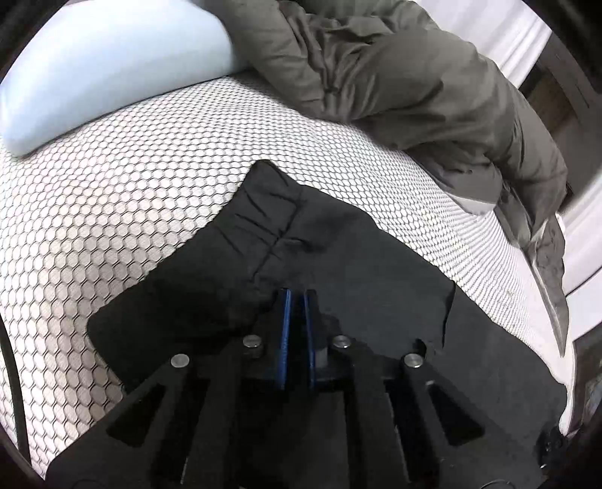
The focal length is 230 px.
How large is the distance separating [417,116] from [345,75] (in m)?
0.13

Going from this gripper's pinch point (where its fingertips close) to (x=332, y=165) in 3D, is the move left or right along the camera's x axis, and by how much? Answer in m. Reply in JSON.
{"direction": "right", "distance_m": 0.048}

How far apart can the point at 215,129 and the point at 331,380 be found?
0.27 metres

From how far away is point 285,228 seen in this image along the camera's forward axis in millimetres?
173

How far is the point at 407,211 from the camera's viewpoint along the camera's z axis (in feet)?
0.96

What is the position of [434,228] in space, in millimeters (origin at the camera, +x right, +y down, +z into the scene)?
(208, -17, 300)

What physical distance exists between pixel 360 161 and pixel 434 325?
0.798 ft

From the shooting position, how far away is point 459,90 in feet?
0.82

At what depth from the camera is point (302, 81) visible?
1.023 ft

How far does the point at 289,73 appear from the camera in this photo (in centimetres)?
30.0

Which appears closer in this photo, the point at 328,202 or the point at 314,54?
the point at 328,202

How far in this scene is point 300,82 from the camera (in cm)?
31.3

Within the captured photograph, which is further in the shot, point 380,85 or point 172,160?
point 380,85

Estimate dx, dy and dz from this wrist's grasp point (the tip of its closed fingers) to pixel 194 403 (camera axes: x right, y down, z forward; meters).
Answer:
(-0.033, 0.019, -0.073)

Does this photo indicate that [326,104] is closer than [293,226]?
No

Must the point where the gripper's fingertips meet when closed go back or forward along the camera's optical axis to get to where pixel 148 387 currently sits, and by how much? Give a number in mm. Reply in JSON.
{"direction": "back", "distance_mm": 79}

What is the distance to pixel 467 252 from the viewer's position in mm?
311

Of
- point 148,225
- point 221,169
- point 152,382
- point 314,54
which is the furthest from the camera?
point 314,54

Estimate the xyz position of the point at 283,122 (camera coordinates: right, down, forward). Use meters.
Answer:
(-0.017, -0.171, 0.304)

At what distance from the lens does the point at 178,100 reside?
0.798 ft

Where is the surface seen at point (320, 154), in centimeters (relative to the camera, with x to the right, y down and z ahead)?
(3.3, -11.3, 28.8)

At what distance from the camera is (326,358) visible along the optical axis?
7.7 centimetres

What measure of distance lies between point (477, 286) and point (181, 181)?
42.0 cm

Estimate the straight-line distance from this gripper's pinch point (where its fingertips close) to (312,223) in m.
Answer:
0.07

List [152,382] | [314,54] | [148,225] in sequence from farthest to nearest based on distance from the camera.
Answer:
[314,54]
[148,225]
[152,382]

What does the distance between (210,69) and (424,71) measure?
33.7 cm

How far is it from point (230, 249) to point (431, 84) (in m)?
0.37
